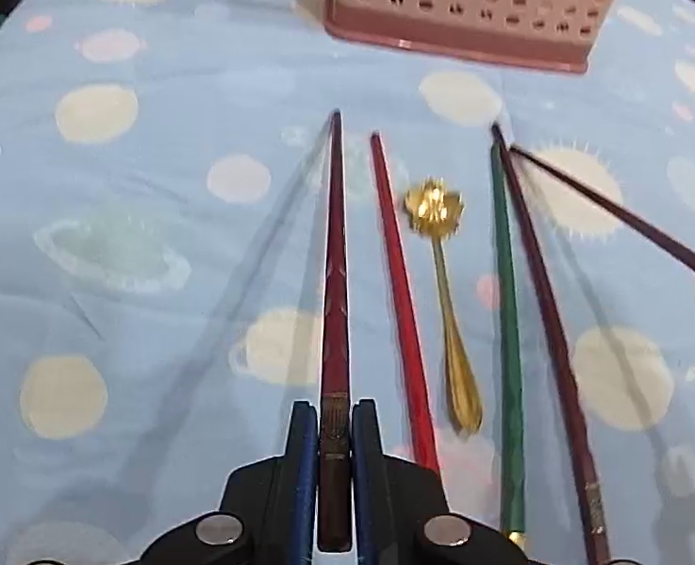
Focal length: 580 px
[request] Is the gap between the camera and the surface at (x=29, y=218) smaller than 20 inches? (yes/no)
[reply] yes
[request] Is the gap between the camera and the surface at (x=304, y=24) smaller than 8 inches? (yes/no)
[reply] no
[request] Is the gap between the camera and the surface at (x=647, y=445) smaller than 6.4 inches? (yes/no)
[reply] no
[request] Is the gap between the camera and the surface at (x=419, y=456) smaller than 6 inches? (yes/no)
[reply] no
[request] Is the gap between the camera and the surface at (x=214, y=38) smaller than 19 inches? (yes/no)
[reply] yes
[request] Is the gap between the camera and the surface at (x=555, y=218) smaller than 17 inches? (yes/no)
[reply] yes
